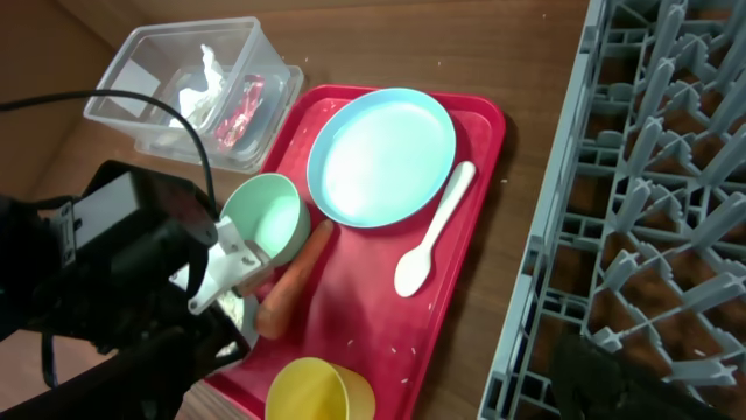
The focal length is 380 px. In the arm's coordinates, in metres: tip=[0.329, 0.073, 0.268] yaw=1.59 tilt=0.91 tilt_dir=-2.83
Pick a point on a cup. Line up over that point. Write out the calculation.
Cup: pixel (319, 391)
Spot straight below the gripper: (482, 372)
Error right in the picture ≈ -0.140 m
Error up in the picture ≈ -0.015 m
Picture right, in the arm's axes = (cos(yaw), sin(yaw)) = (cos(1.59), sin(1.59)) = (-0.019, 1.000)
Picture up, in the arm's axes = (-sin(yaw), cos(yaw)) = (-1.000, -0.019)
Move = error right · picture right + error up · picture up = -0.140 · (-0.019, 1.000) + (-0.015) · (-1.000, -0.019) = (0.018, -0.140) m
Goal = tip + move = (0.329, 0.073) + (0.018, -0.140) = (0.347, -0.067) m
Length of the move = √(0.018² + (-0.140)²) = 0.141 m
Lined up before moving (within 0.02 m)? 0.141 ≥ 0.02, so no
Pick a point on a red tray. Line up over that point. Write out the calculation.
Red tray: pixel (364, 328)
Spot straight below the gripper: (482, 372)
Error right in the picture ≈ -0.112 m
Error up in the picture ≈ 0.042 m
Picture right, in the arm's axes = (cos(yaw), sin(yaw)) = (cos(1.59), sin(1.59)) = (-0.019, 1.000)
Picture up, in the arm's axes = (-sin(yaw), cos(yaw)) = (-1.000, -0.019)
Move = error right · picture right + error up · picture up = -0.112 · (-0.019, 1.000) + 0.042 · (-1.000, -0.019) = (-0.040, -0.113) m
Goal = tip + move = (0.329, 0.073) + (-0.040, -0.113) = (0.289, -0.040) m
Length of the move = √((-0.040)² + (-0.113)²) = 0.120 m
Lined up before moving (within 0.02 m)? 0.120 ≥ 0.02, so no
